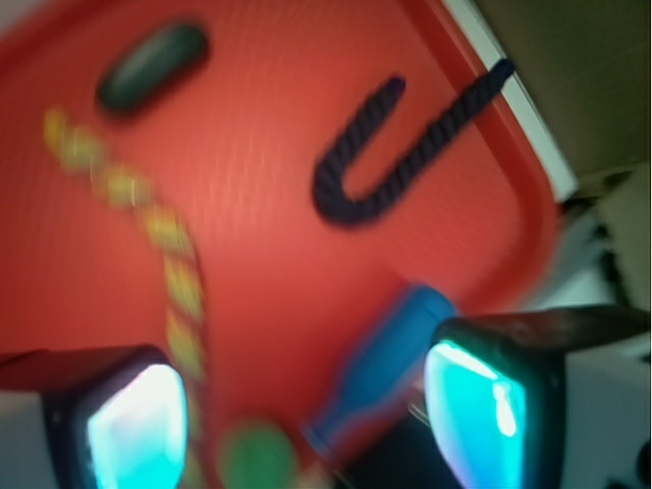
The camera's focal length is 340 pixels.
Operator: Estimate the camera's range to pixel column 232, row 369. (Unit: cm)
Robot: approx. 19.5 centimeters
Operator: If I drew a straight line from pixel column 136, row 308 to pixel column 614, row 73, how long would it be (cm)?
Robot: approx. 31.7 centimeters
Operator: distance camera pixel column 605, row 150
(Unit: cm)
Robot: approx. 21.2 centimeters
